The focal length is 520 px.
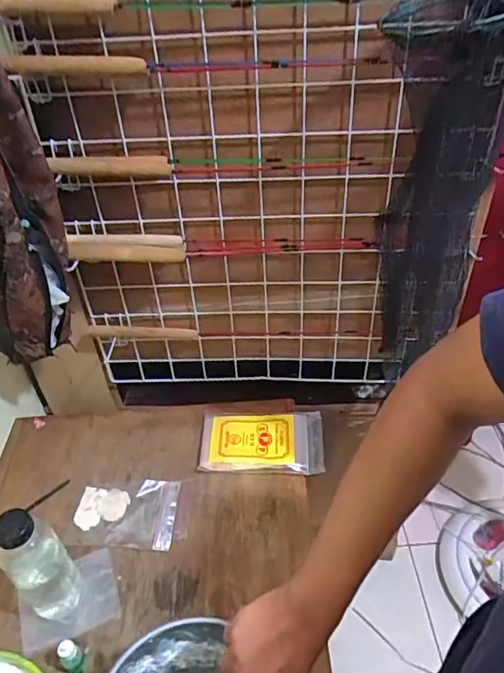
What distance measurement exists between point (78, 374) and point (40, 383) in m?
0.079

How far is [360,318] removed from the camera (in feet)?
2.830

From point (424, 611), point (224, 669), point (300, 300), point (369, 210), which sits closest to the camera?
point (224, 669)

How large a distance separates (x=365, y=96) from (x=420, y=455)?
451 mm

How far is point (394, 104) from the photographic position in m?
0.650

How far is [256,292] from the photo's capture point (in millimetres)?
842

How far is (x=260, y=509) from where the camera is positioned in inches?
30.16

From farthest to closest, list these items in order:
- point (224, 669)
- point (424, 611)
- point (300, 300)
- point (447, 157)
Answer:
1. point (424, 611)
2. point (300, 300)
3. point (447, 157)
4. point (224, 669)

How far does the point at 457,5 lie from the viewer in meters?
0.559

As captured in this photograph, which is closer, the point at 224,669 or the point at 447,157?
the point at 224,669

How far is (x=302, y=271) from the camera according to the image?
32.03 inches

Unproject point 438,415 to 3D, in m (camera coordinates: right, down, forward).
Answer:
(0.144, 0.061, 0.403)

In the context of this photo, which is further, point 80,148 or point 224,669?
point 80,148

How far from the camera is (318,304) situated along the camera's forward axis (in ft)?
2.808

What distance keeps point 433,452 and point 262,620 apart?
224 mm

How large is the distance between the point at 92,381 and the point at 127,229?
0.340 meters

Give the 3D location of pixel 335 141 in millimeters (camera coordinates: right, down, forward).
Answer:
(107, -251, 673)

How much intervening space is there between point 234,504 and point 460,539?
3.013 feet

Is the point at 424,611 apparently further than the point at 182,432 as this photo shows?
Yes

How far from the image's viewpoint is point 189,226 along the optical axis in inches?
30.35

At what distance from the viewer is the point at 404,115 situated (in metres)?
0.639

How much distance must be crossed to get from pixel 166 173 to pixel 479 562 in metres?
1.267

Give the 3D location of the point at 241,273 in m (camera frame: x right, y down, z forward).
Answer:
(-0.017, -0.099, 0.817)
